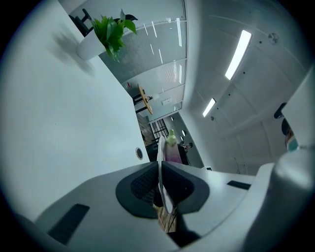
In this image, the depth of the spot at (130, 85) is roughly 2.01 meters.
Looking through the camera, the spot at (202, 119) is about 3.80 meters away.
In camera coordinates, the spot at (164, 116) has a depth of 4.44 meters.
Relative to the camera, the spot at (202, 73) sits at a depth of 2.43 meters.
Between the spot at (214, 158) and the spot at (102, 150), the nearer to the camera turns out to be the spot at (102, 150).
